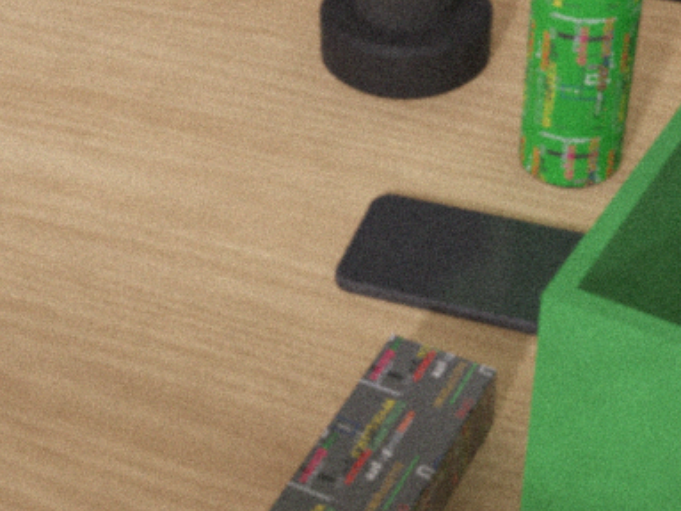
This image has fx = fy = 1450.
**What's the camera's distance to the can located at (582,47)?
(a) 143 cm (b) 34 cm (c) 69 cm (d) 294 cm**
c

**What's the camera's distance to the surface at (630,27)?
(a) 69 cm (b) 151 cm (c) 326 cm**
a

**What's the camera's distance to the phone located at (454,260)?
(a) 44 cm (b) 113 cm (c) 70 cm (d) 182 cm**
c

**What's the camera's distance to the surface at (669,344)?
(a) 43 cm (b) 21 cm**
a

**What's the camera's distance to the surface at (500,494)?
(a) 31 cm (b) 60 cm**
b

**What's the camera's distance to the surface at (578,0)?
(a) 68 cm (b) 32 cm**
a

**Where along the depth axis is the surface at (482,335), counting from the camera?
(a) 68 cm (b) 36 cm**
a

**Is the gap between the camera and the surface at (443,154) smaller than 140 cm?
(a) No (b) Yes**
b

